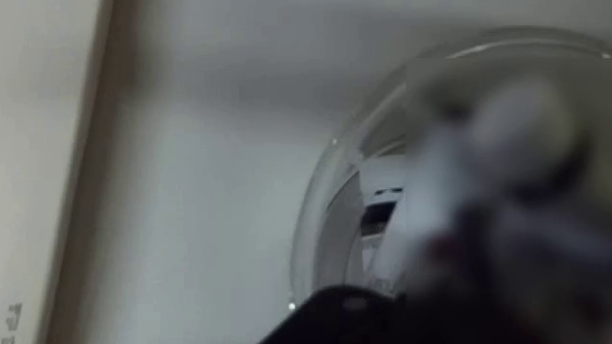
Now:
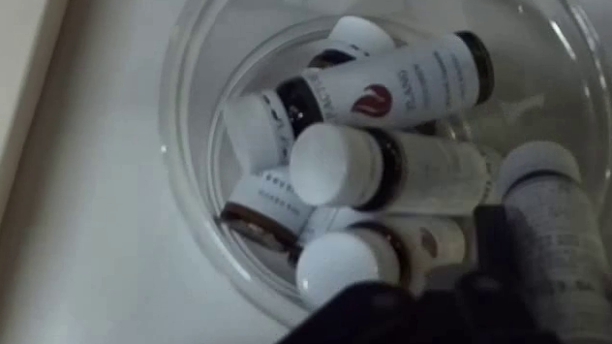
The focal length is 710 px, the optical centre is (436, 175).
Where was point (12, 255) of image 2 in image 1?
[74, 309]
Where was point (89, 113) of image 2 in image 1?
[141, 149]
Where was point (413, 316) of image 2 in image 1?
on the gripper
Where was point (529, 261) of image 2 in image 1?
moved
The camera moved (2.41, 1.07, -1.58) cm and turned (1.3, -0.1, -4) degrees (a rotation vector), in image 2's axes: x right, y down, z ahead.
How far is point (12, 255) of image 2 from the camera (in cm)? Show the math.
Same point in image 1: (74, 309)
Lens distortion: small
Corrected for the turn = (74, 309) rotated by (-1.3, 0.1, 4) degrees = (65, 300)
Shift in x = 65 - 12 = 53 px
Pixels from centre = 65 - 436 = -371 px
Depth = (focal length · move right - pixels from centre · move ahead) / shift = (710 · 2.41 - (-371) · (-1.58)) / 53 = (1711.1 - 586.18) / 53 = 1124.92 / 53 = 21.2 cm
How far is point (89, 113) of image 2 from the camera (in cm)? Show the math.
Same point in image 1: (141, 149)
Lens distortion: small
Corrected for the turn = (141, 149) rotated by (-1.3, 0.1, 4) degrees = (145, 145)
Shift in x = 145 - 89 = 56 px
Pixels from centre = 145 - 436 = -291 px
Depth = (focal length · move right - pixels from centre · move ahead) / shift = (710 · 2.41 - (-291) · (-1.58)) / 56 = (1711.1 - 459.78) / 56 = 1251.32 / 56 = 22.3 cm
